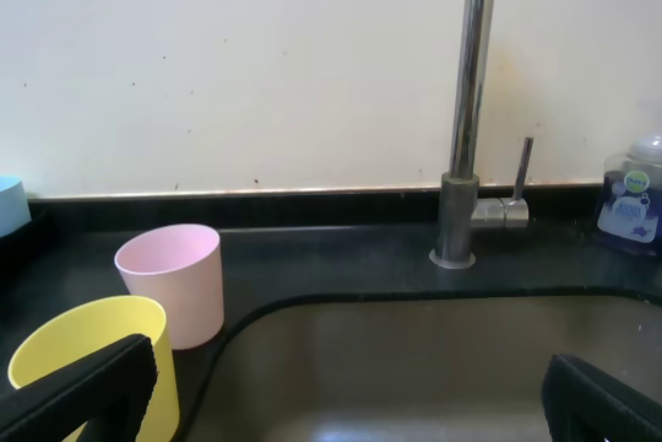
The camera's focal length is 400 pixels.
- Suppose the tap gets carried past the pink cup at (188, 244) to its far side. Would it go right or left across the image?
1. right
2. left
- 2. left
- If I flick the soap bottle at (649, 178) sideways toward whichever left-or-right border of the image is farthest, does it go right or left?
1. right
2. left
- 2. left
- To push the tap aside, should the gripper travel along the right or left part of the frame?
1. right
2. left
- 1. right
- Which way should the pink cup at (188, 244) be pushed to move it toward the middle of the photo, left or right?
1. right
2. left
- 1. right
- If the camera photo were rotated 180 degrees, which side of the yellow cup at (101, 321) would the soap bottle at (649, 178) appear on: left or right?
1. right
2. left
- 2. left
